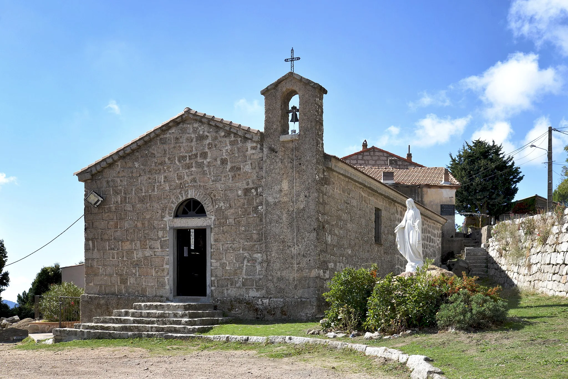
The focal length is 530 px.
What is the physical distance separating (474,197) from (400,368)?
37.8m

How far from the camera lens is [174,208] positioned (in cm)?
1427

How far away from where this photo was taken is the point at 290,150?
511 inches

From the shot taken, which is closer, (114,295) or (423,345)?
(423,345)

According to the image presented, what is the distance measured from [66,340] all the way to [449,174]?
1079 inches

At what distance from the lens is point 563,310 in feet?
36.8

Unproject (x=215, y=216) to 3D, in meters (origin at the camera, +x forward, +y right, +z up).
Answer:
(13.71, -1.77, -0.70)

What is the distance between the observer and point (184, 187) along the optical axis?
46.6ft

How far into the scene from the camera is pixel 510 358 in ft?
23.0

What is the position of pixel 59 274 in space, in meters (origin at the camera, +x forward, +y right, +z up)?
(26.05, -11.05, -4.19)

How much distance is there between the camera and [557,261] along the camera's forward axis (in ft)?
49.5

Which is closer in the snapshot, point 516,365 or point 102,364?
point 516,365

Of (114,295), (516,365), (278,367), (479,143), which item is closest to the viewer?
(516,365)

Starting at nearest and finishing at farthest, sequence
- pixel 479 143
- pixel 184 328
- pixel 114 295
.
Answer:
pixel 184 328 < pixel 114 295 < pixel 479 143

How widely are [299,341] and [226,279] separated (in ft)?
13.1

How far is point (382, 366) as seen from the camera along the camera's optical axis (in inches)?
299

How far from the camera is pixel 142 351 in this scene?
10547 mm

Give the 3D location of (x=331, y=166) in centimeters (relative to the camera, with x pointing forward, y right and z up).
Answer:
(1324, 118, 58)

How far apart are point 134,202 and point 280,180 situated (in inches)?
182

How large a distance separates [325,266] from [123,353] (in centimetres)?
505

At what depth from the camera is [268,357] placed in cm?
906

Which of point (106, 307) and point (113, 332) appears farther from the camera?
point (106, 307)

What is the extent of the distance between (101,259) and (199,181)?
3.91m
